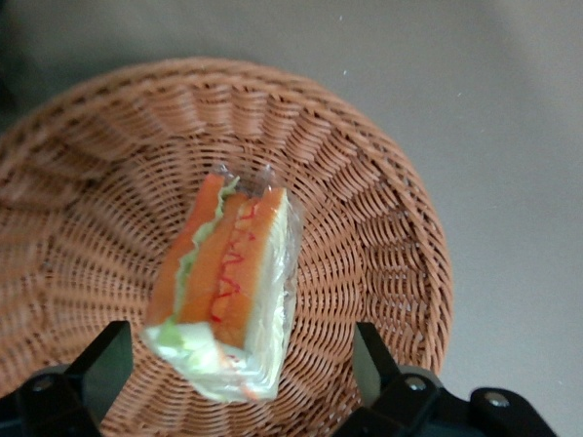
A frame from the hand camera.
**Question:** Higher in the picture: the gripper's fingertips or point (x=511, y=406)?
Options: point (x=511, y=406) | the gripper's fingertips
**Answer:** the gripper's fingertips

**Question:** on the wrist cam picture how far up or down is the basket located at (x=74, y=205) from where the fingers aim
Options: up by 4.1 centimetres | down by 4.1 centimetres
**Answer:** up by 4.1 centimetres

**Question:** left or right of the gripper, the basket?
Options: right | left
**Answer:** left

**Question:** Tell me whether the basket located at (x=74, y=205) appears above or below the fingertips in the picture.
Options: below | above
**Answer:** above

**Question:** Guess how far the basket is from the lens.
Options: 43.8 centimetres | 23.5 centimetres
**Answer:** 23.5 centimetres

